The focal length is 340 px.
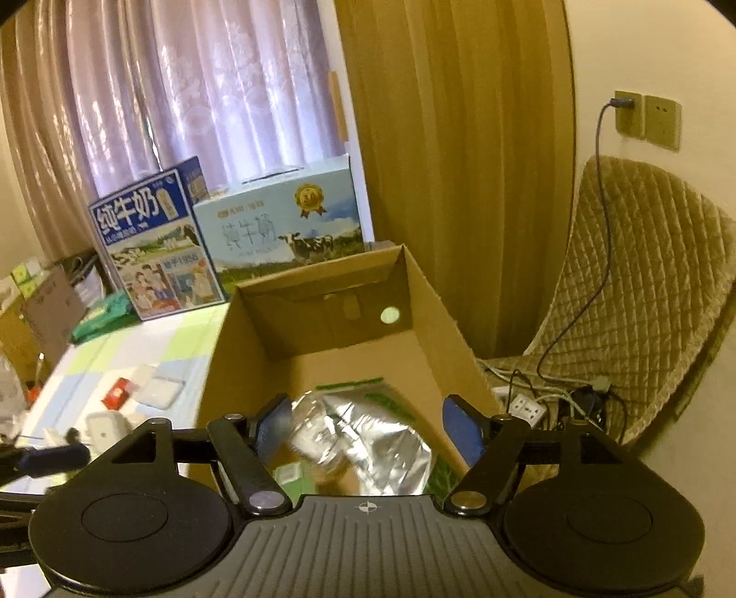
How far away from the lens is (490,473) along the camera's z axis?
0.066 metres

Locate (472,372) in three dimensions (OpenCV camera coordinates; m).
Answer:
(0.078, 0.040, 0.243)

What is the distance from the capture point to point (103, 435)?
0.351 metres

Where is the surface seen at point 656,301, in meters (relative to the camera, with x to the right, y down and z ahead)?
(0.485, -0.028, 0.425)

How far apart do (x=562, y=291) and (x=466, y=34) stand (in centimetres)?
59.7

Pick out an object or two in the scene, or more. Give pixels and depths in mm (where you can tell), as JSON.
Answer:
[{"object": "silver foil pouch", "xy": [369, 437], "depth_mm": 278}, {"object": "crumpled clear wrapper", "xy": [317, 437]}, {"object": "quilted chair", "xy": [643, 298], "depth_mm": 456}, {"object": "green-and-white carton", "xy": [287, 473], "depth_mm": 264}]

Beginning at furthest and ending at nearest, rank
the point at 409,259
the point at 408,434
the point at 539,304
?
the point at 539,304 > the point at 409,259 > the point at 408,434

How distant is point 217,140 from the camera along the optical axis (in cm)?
127.1

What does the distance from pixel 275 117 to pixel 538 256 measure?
3.759ft

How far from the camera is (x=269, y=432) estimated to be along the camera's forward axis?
0.108 metres

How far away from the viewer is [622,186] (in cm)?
46.8

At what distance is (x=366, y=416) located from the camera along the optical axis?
0.289 meters

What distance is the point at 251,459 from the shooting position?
0.239 feet

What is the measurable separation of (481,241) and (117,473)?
794mm

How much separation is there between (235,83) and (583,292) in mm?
1447

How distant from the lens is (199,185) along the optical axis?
0.542 m

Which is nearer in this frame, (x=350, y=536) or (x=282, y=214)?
(x=350, y=536)

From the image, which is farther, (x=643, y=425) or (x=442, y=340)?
(x=643, y=425)
